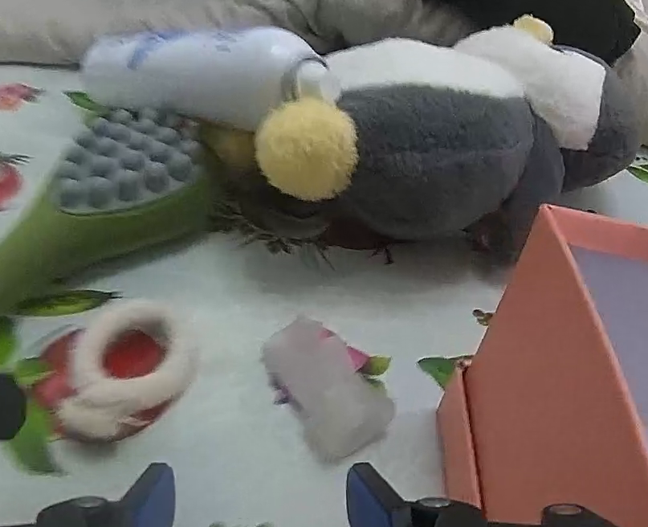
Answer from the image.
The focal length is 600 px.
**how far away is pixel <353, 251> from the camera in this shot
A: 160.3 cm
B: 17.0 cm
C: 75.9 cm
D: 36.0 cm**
D

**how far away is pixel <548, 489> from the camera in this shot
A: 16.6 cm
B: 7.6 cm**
A

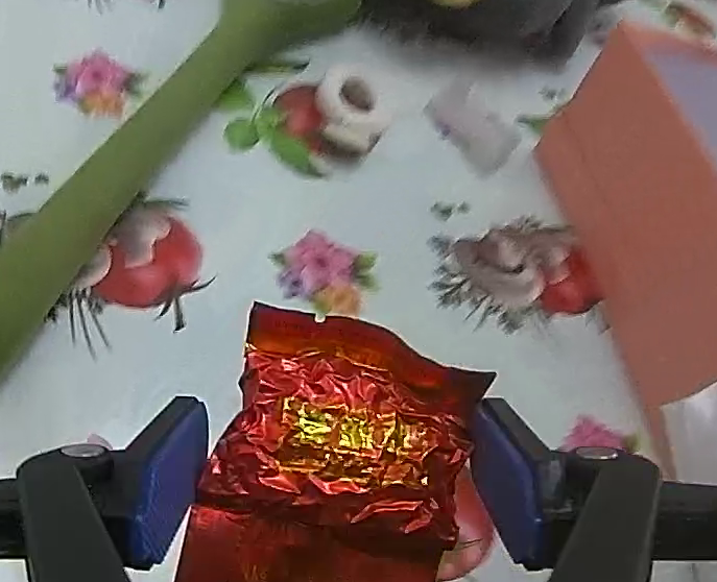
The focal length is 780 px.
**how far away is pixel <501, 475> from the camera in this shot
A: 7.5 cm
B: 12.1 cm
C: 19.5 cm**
B

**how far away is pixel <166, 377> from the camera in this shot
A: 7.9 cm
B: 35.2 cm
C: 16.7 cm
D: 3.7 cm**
B

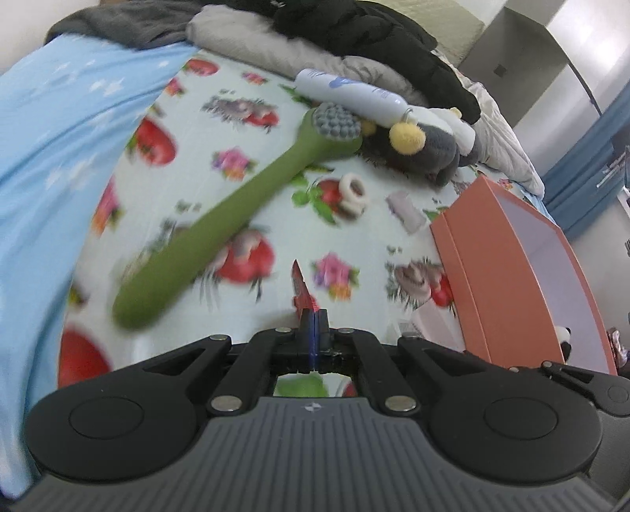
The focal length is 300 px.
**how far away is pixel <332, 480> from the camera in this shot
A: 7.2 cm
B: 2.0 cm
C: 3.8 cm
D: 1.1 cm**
C

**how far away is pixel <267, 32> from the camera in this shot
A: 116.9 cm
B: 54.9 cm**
B

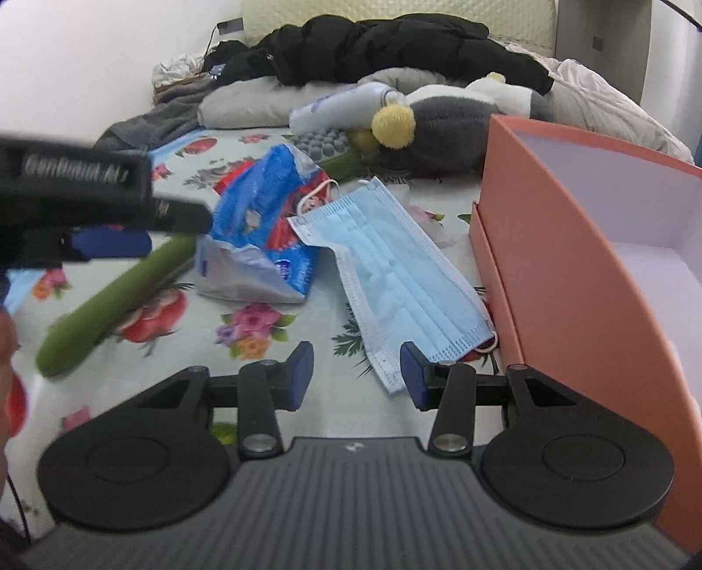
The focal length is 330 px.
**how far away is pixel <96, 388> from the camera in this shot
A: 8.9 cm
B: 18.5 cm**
B

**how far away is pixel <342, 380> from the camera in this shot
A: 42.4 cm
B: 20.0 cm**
B

